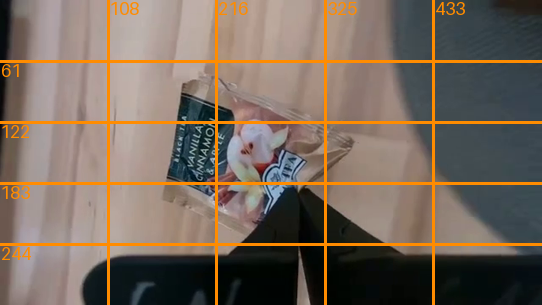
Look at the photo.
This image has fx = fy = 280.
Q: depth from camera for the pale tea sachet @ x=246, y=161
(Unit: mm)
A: 113 mm.
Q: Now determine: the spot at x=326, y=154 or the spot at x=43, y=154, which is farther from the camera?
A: The spot at x=43, y=154.
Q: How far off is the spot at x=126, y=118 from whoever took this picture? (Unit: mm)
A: 193 mm.
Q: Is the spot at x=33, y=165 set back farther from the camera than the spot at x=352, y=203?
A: Yes.
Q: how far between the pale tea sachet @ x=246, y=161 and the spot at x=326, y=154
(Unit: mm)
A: 33 mm.
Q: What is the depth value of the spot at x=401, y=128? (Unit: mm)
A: 167 mm.
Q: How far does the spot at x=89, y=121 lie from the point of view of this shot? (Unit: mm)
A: 198 mm.
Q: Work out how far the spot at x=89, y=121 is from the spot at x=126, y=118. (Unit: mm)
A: 30 mm.
